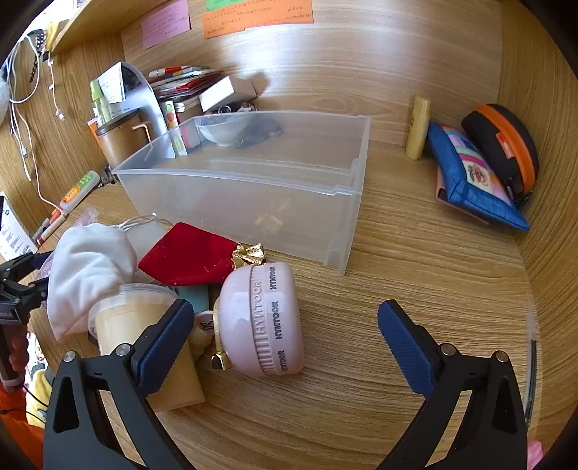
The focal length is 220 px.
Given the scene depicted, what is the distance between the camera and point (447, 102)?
0.236 m

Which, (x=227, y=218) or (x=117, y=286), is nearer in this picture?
(x=117, y=286)

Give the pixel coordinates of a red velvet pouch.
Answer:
[188,257]

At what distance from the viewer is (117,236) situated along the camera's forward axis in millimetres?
124

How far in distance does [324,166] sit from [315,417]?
266 mm

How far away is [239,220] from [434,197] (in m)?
0.232

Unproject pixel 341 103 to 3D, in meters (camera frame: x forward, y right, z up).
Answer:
(0.316, 0.094, 0.229)

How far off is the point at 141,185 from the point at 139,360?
0.616ft

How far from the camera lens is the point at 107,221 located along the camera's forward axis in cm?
24.9

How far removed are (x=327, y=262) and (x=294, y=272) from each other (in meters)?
0.030

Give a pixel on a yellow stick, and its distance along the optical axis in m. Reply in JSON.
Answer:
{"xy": [417, 127], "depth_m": 0.255}

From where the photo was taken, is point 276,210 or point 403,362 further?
point 276,210

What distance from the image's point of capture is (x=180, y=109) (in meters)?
0.296

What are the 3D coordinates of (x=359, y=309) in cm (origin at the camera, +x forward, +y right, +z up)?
(14.9, 5.3, -5.0)

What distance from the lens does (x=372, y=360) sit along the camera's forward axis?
0.122 meters

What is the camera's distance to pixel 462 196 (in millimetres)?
165

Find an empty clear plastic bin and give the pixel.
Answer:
(253, 188)

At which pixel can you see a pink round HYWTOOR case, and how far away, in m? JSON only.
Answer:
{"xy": [260, 318], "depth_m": 0.093}

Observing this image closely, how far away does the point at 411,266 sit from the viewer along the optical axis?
0.556 ft

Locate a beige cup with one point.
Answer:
(145, 325)

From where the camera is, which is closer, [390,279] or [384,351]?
[384,351]

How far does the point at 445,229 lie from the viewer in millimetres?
194
